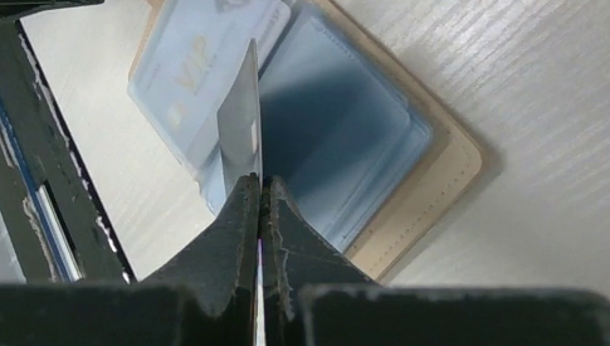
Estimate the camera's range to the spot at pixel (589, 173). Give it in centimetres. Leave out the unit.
14.7

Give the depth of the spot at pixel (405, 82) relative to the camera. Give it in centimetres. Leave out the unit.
17.5

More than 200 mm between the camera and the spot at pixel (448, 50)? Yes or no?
no

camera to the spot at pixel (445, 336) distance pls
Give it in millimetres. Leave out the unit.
33

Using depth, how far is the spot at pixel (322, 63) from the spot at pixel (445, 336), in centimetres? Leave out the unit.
15.7

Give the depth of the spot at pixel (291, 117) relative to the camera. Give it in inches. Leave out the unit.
7.8

